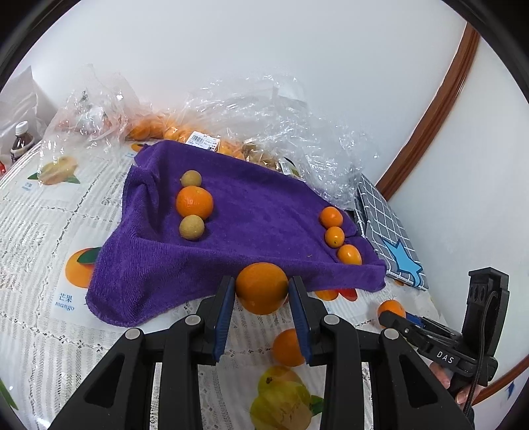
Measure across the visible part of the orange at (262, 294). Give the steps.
True span ~ 3.3 cm
Edge pixels: (262, 262), (262, 315)
Span in pixels = 315 - 262 = 53 px
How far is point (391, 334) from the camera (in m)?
0.06
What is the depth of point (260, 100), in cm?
38.3
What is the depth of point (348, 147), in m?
0.32
